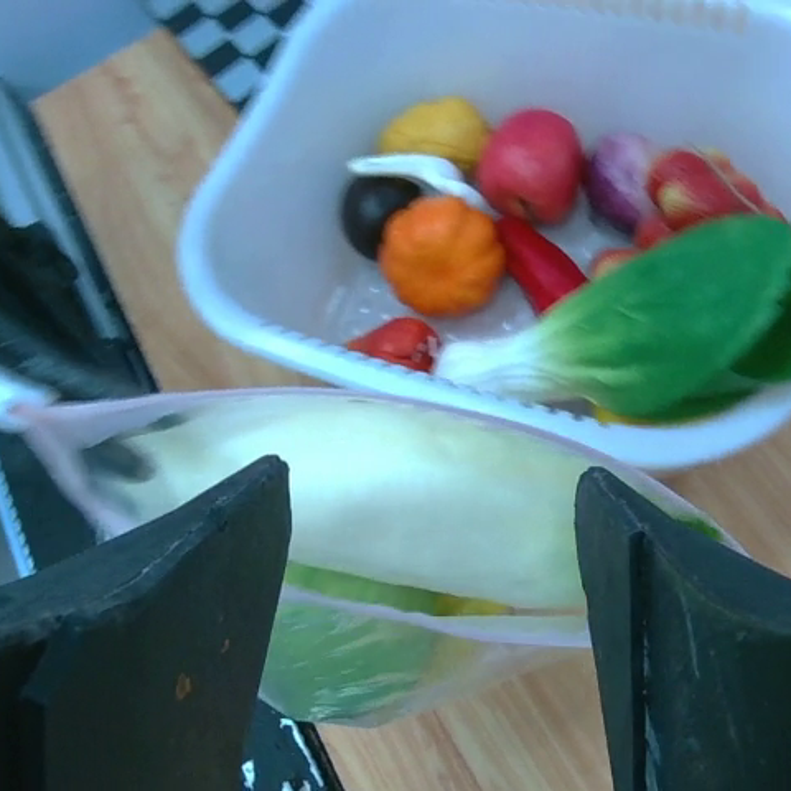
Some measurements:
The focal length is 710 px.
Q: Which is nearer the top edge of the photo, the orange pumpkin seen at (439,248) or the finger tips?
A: the orange pumpkin seen at (439,248)
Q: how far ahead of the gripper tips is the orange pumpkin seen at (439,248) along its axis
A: 275 millimeters
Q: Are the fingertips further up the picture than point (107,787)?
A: yes
